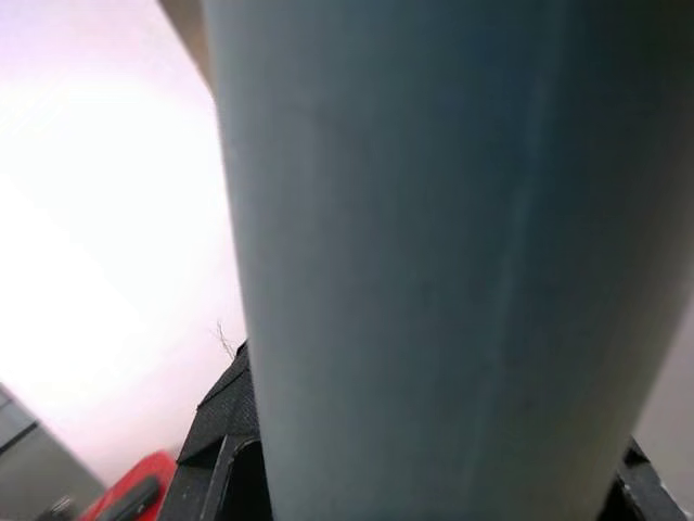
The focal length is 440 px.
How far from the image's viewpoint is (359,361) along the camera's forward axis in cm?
5.3

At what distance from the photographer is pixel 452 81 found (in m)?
0.042

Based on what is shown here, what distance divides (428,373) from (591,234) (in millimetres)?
24

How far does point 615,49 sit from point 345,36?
0.026 meters

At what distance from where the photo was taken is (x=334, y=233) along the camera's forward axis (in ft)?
0.159

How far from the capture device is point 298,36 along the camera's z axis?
44mm

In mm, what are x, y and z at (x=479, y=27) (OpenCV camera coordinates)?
(12, -21, 41)

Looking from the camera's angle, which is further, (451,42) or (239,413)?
(239,413)

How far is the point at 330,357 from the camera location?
0.055 metres

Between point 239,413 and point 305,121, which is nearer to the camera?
point 305,121

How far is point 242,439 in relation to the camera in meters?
0.066

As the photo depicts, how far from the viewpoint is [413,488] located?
0.198 feet

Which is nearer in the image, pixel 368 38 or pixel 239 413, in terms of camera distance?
pixel 368 38

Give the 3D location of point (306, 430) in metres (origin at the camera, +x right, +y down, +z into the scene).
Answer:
(-0.006, 0.024, 0.060)

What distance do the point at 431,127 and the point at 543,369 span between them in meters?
0.031

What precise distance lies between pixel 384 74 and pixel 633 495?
65mm

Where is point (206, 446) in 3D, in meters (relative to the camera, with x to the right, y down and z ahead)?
(-0.021, 0.028, 0.065)

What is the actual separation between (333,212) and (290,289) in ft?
0.041

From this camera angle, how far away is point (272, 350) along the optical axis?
0.195ft

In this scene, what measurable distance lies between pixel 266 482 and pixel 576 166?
6.1cm

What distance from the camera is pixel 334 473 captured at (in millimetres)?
62
